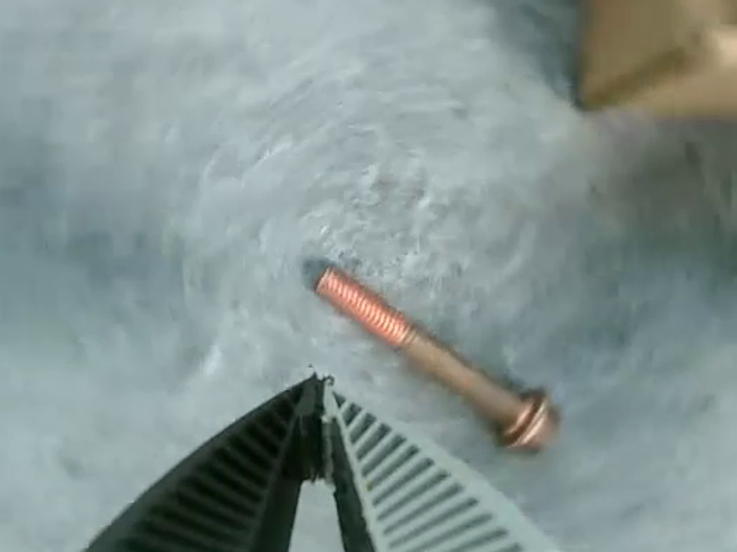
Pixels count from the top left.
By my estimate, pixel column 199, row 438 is 0.176 m from the camera.
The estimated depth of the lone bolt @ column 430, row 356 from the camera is 0.179 m.
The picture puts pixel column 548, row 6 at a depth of 0.181 m.
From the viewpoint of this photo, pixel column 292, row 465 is 0.113 m away.
